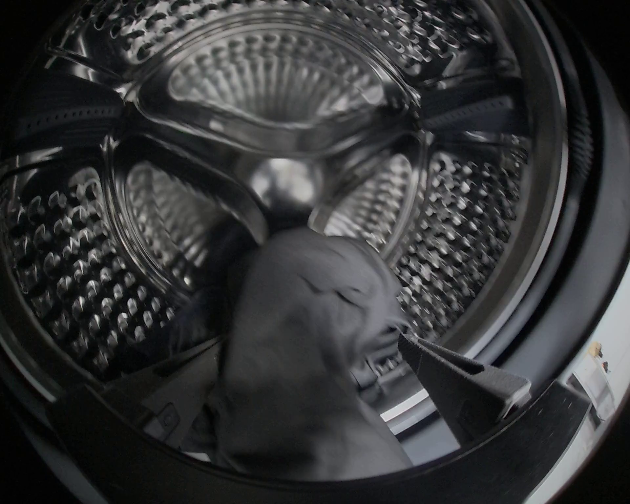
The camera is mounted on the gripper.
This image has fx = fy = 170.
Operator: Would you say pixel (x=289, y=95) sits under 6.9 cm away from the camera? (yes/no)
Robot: No.
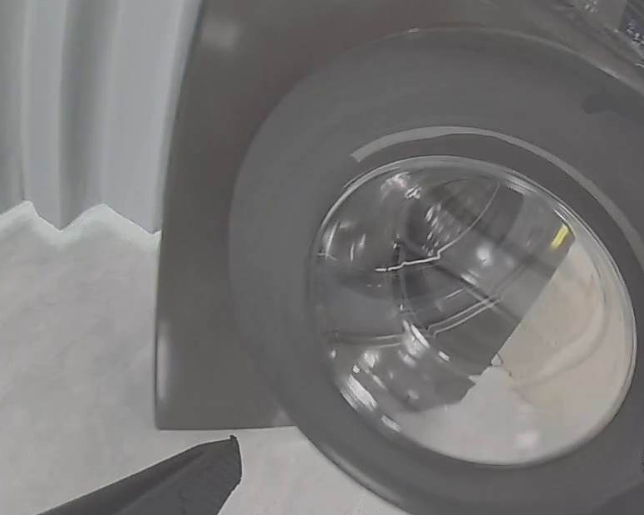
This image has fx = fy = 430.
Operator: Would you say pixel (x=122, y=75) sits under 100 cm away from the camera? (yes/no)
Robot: Yes.
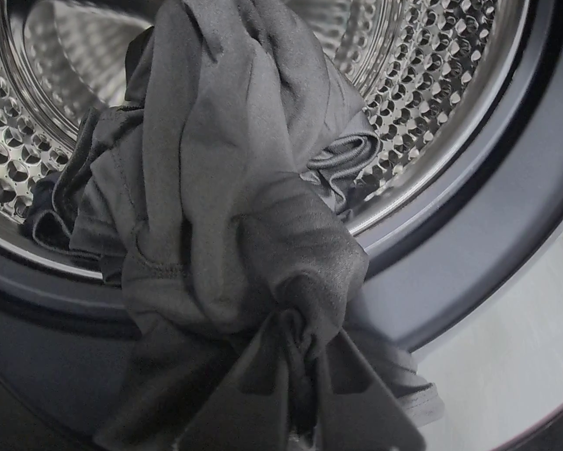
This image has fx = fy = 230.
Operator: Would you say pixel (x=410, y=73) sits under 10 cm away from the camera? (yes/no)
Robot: No.
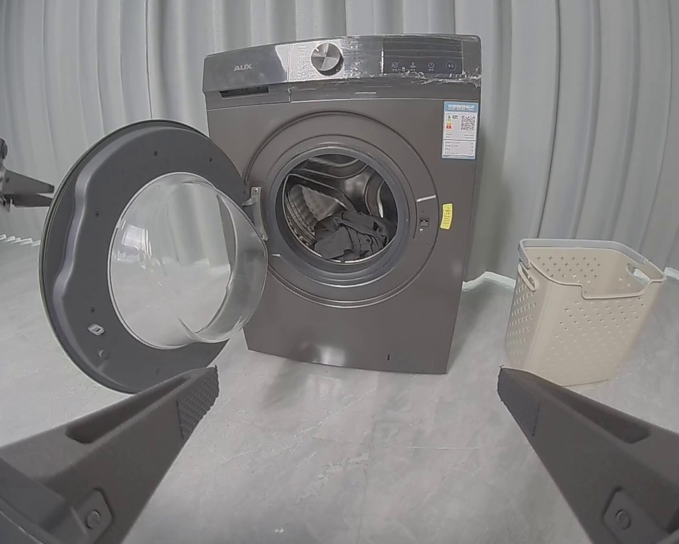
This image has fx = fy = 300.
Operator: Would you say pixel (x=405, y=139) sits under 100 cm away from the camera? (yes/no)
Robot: Yes.
